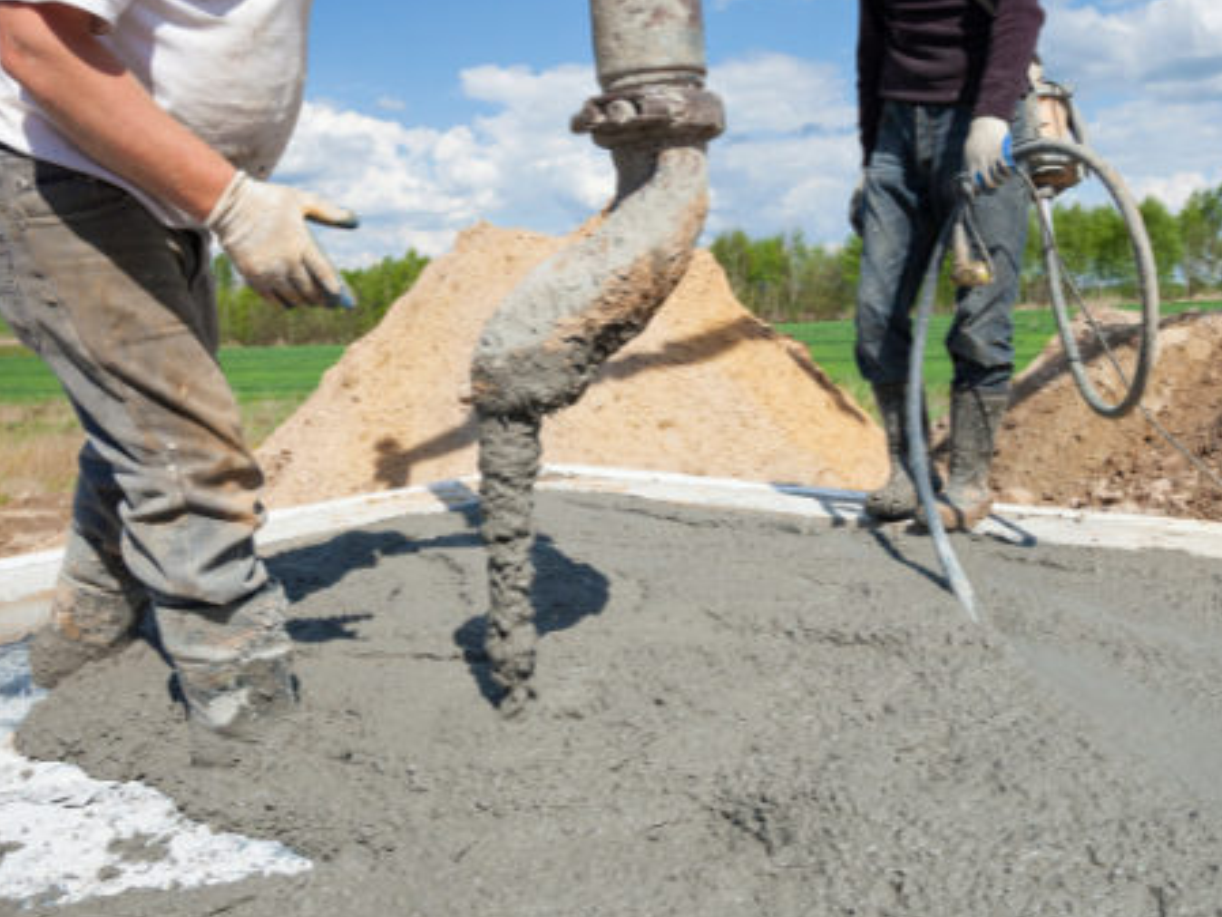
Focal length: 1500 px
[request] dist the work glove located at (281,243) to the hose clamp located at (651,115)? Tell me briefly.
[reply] I get 0.54 meters.
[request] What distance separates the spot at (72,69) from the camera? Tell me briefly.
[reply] Around 1.86 meters.
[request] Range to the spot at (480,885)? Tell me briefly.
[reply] About 1.90 meters from the camera.
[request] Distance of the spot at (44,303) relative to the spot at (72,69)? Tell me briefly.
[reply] Around 0.35 meters, point to point.
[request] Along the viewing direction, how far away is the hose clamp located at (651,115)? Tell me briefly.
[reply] 2.10 meters.
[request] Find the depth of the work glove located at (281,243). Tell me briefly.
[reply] Approximately 1.97 meters.
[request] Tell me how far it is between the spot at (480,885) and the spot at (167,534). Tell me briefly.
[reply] Approximately 0.70 meters.
